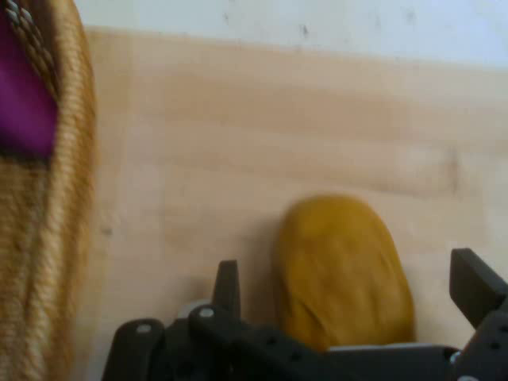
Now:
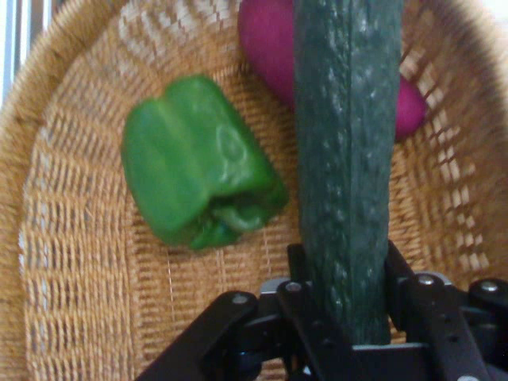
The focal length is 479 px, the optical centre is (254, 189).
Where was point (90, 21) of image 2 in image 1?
out of view
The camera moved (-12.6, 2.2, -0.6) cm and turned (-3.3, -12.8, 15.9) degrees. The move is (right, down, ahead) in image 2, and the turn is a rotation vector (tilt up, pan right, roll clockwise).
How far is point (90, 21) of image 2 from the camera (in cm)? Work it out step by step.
In image 1: out of view, so can't triangulate
Estimated depth ≈ 24.6 cm
